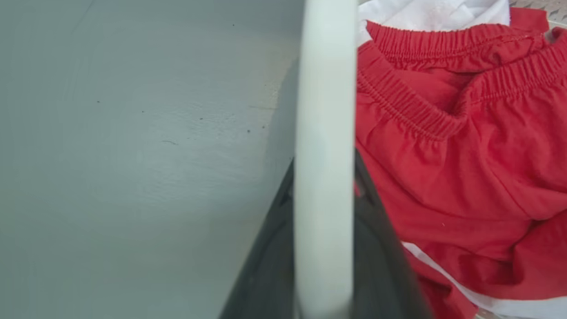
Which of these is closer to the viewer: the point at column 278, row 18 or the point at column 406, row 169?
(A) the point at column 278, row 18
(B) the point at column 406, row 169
(B)
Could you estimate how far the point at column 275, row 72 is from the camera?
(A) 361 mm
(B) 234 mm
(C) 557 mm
(B)
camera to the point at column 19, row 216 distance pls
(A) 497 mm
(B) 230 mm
(B)
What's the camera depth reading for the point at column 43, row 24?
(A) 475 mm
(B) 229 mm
(B)
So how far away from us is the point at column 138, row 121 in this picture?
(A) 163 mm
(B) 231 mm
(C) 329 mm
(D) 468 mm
(B)
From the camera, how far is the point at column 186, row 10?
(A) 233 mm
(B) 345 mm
(A)
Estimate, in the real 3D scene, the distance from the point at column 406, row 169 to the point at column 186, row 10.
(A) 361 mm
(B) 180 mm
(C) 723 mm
(B)
